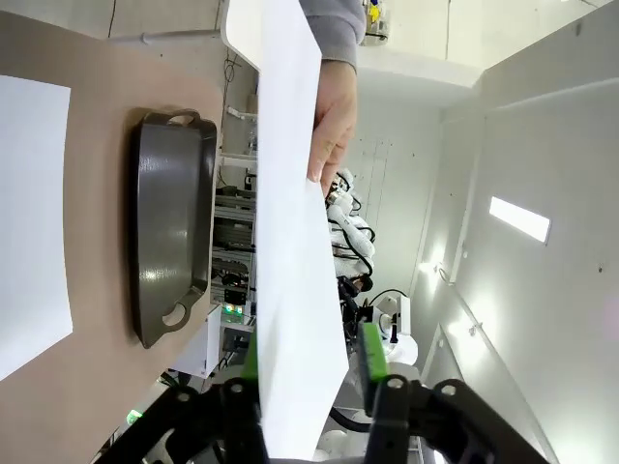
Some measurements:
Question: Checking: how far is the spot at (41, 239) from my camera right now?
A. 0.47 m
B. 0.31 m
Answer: B

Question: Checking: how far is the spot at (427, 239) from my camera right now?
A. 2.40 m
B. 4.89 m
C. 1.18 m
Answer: B

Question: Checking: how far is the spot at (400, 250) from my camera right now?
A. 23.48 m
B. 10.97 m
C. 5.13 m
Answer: C

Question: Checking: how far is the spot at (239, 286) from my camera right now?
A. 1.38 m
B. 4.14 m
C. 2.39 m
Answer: C

